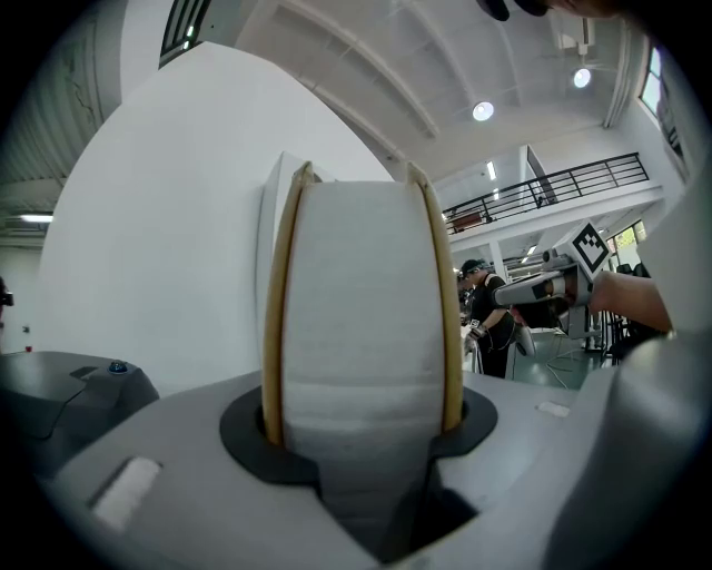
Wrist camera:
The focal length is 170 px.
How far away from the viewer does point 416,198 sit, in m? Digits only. 0.082
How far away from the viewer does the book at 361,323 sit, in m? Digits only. 0.070
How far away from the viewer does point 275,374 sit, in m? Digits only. 0.062
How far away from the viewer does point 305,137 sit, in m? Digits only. 0.976
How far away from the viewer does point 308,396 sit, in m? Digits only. 0.062
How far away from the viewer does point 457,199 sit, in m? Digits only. 4.867
